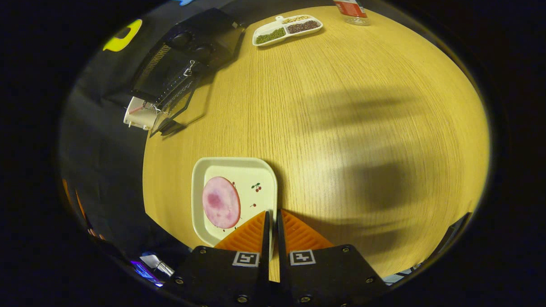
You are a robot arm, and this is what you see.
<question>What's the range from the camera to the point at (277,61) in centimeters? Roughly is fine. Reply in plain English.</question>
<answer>I'd say 18 centimetres.</answer>
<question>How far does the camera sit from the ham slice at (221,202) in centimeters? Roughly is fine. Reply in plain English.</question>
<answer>About 17 centimetres.</answer>
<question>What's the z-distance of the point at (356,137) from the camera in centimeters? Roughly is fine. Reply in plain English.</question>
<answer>It's roughly 12 centimetres from the lens.</answer>
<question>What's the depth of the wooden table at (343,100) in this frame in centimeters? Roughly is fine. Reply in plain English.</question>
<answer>Estimated at 13 centimetres.</answer>
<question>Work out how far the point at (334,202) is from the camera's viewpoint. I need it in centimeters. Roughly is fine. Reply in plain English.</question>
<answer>12 centimetres or so.</answer>
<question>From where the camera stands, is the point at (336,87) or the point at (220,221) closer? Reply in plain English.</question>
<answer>The closer one is the point at (336,87).</answer>
